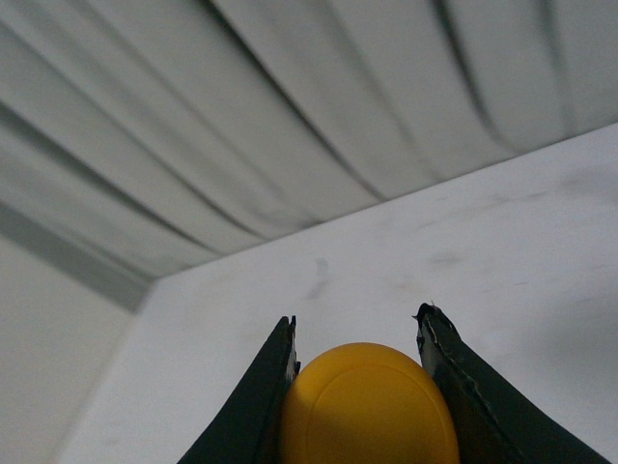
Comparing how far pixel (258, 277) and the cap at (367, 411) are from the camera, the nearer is the cap at (367, 411).
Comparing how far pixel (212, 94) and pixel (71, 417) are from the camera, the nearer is pixel (212, 94).
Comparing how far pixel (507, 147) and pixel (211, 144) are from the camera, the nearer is pixel (507, 147).
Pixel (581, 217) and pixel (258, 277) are 44.2 centimetres apart.
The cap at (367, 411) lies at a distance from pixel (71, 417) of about 83.2 centimetres.
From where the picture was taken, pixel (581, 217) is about 34.6 centimetres away.
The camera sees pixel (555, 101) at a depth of 36.5 centimetres.
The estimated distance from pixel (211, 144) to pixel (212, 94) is 8.3 centimetres.
